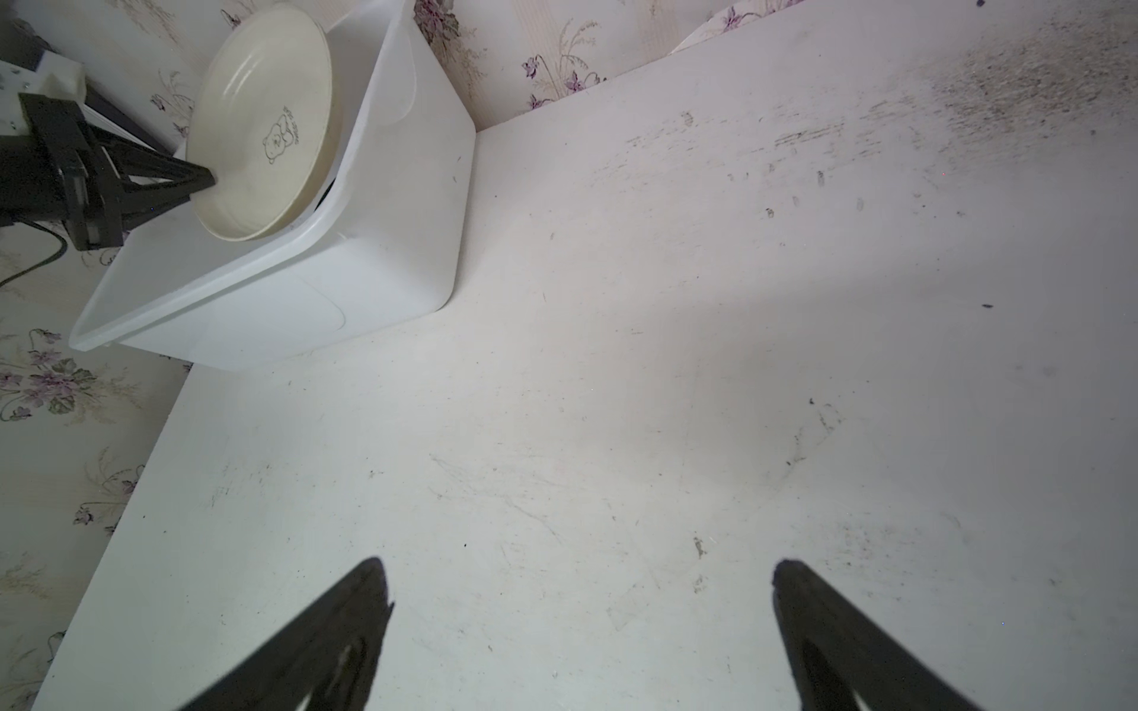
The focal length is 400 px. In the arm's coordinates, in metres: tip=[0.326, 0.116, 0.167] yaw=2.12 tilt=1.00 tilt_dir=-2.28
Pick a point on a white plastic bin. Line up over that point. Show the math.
White plastic bin: pixel (195, 297)
Where the gripper would land: (695, 574)
Gap right in the picture ≈ -0.363 m
Gap up in the picture ≈ 0.188 m
Picture right, in the arm's axes = (cos(yaw), sin(yaw)) = (cos(2.12), sin(2.12)) = (-0.522, 0.853)
Picture up, in the arm's axes = (-sin(yaw), cos(yaw)) = (-0.853, -0.522)
Move = gap right · picture right + gap up · picture up = -0.363 · (-0.522, 0.853) + 0.188 · (-0.853, -0.522) = (0.029, -0.408) m
Target = tip + move = (0.326, 0.116) + (0.029, -0.408) = (0.355, -0.292) m
Length of the move = √(0.029² + (-0.408)²) = 0.409 m
Already lined up (within 0.02 m)? 0.409 ≥ 0.02, so no
